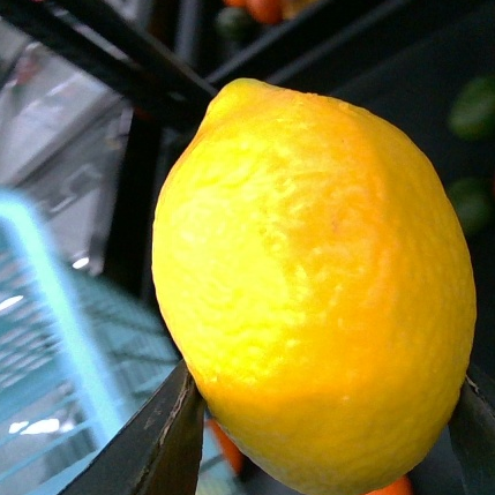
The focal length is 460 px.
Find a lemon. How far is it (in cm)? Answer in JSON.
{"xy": [315, 286], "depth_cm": 6.8}
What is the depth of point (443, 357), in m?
0.08
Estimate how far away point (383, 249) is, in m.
0.07
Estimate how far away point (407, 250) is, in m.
0.07
